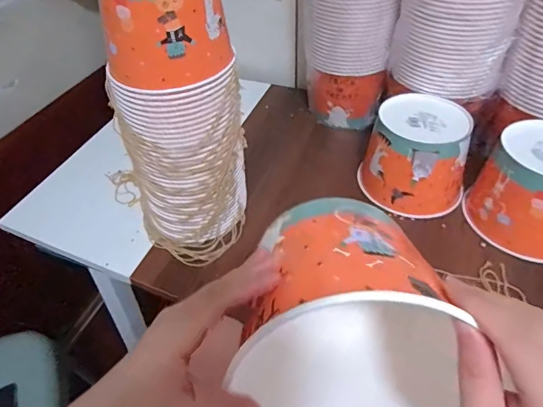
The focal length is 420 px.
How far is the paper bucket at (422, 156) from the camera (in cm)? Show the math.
Opposite edges: (414, 93), (414, 219)
Actual size: about 19.6 cm
Apparent size = 219 - 93 = 126 px
Distance = focal length * actual size / apparent size = 420 * 19.6 / 126 = 65.3 cm
